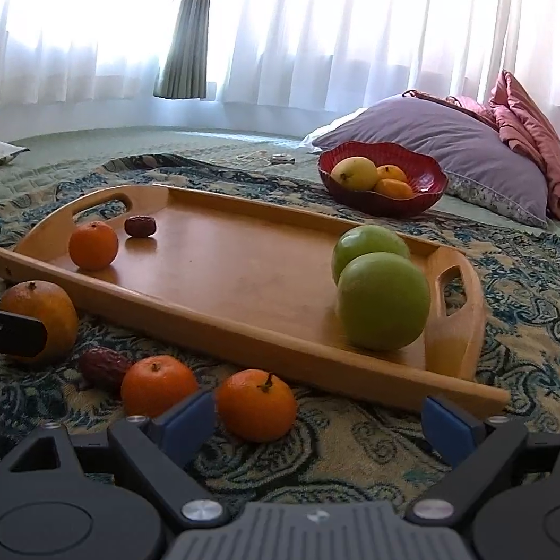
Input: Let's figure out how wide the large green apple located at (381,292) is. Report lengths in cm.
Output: Approximately 5.3 centimeters
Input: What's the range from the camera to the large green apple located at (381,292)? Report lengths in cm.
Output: Approximately 21.6 centimeters
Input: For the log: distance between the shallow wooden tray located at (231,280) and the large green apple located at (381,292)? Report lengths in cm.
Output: Approximately 13.1 centimeters
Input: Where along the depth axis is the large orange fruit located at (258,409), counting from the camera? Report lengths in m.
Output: Approximately 0.165 meters
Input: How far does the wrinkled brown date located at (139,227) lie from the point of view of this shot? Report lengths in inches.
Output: Approximately 13.2 inches
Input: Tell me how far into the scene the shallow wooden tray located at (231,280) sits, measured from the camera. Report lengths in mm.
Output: Approximately 298 millimeters
